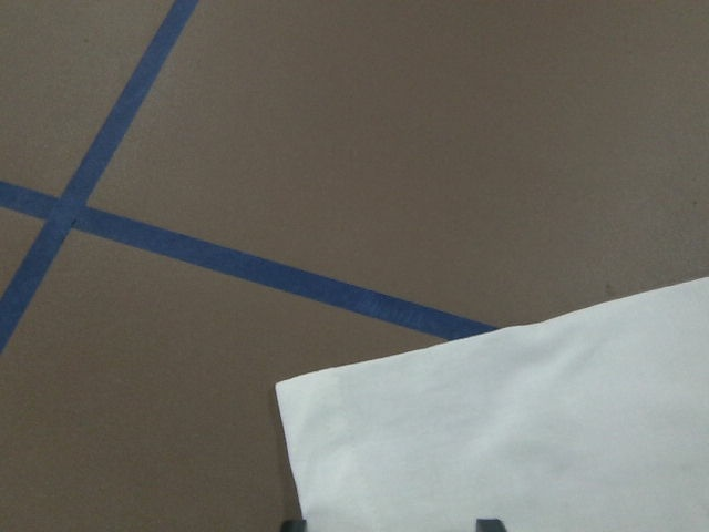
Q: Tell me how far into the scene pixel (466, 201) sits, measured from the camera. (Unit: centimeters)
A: Around 20.9 centimeters
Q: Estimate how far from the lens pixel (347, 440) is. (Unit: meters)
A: Around 0.170 meters
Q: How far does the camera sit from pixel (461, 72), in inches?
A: Around 9.2 inches
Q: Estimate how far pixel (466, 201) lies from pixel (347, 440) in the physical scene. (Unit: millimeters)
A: Around 104 millimeters
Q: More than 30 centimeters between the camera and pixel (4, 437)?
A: No
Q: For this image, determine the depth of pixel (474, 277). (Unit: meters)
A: Around 0.196 meters
